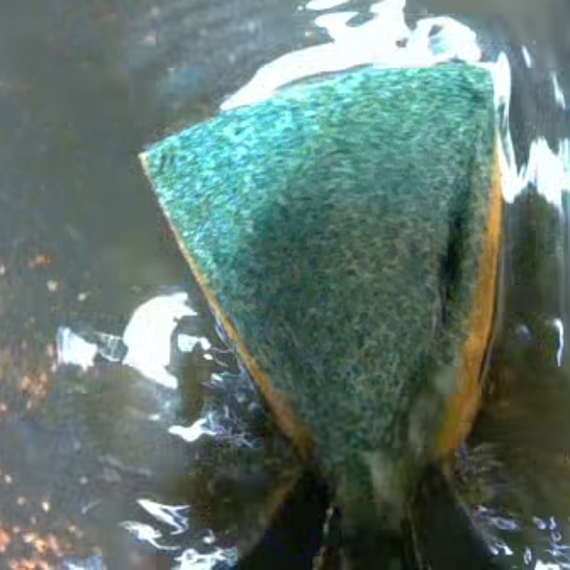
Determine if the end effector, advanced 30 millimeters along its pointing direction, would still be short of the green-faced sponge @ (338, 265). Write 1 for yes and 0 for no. 0
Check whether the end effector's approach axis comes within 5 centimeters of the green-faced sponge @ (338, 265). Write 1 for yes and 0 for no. 1
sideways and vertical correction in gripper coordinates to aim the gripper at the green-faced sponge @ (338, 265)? 5 millimeters left; 32 millimeters up
